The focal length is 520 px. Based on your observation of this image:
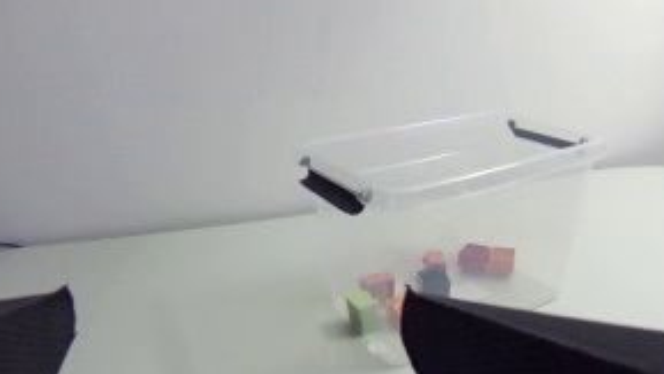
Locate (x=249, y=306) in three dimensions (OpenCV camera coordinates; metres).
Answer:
(-0.090, 0.135, 0.568)

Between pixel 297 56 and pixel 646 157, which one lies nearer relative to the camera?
pixel 297 56

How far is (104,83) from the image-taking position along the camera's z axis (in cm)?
71.2

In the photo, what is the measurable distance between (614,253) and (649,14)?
598 millimetres

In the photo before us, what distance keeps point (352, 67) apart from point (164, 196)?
358 mm

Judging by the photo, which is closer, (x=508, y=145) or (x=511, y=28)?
(x=508, y=145)

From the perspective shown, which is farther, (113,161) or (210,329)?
(113,161)

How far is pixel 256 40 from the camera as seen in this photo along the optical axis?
0.747m

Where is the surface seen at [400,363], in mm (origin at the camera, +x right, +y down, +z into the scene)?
(67, 161, 458)

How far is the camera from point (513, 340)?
2.83 inches

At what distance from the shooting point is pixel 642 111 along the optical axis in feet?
3.164

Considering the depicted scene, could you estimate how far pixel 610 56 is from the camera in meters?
0.906

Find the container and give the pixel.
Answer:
(456,161)

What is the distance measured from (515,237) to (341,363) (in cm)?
19.8

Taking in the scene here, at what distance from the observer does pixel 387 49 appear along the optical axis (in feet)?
2.618

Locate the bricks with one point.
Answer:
[426, 283]

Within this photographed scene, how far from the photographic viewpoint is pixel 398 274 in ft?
1.355

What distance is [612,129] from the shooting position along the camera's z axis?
0.956 m

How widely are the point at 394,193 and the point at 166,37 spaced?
496 mm
